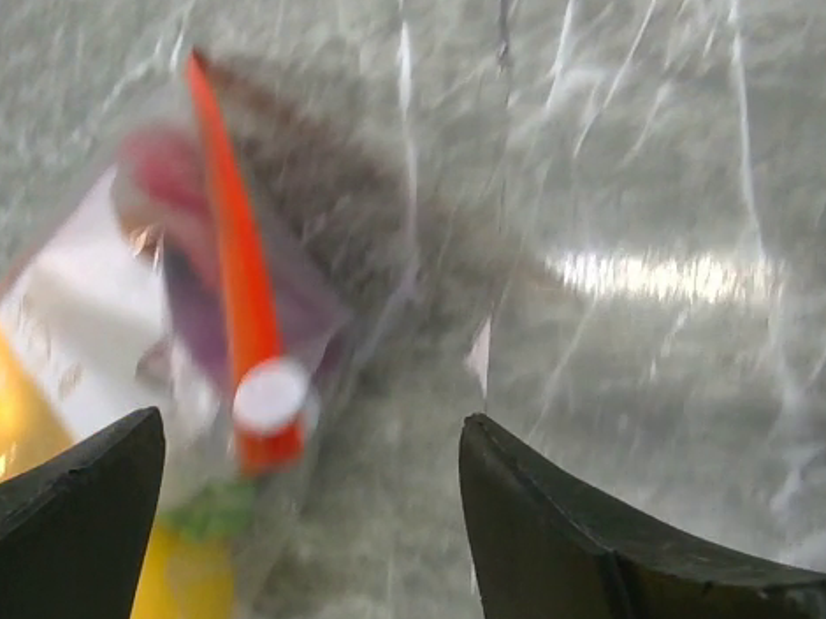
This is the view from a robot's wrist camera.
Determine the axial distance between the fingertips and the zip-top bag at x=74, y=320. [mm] 40
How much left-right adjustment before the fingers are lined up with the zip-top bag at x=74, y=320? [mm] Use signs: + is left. 63
